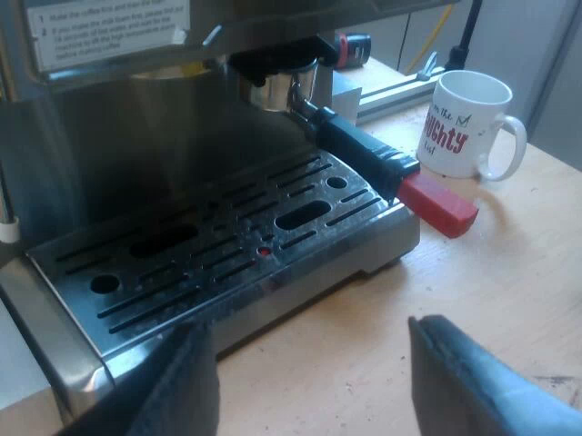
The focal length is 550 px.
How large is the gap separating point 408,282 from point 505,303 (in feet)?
0.28

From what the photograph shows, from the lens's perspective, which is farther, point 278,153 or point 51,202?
point 278,153

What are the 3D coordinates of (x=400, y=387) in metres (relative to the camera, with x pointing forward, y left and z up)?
(0.409, -0.075, -0.115)

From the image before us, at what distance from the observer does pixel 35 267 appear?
380 mm

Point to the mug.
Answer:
(467, 127)

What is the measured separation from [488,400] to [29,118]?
33.9 centimetres

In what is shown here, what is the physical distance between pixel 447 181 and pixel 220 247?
32.1 cm

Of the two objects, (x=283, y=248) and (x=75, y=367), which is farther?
(x=283, y=248)

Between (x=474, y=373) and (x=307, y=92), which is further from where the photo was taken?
(x=307, y=92)

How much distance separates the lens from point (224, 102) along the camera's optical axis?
0.44 meters

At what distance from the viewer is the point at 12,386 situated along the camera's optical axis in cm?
31.7

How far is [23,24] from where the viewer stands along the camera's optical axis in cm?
20.5

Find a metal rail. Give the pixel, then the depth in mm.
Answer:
(391, 91), 737 mm

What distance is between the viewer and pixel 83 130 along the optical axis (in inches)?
14.66

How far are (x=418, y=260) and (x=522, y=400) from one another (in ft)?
1.47

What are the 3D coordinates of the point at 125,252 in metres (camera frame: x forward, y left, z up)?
(0.401, 0.125, -0.015)

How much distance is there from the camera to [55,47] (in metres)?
0.22

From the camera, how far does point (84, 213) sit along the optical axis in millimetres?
408

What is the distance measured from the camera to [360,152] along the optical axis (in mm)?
355
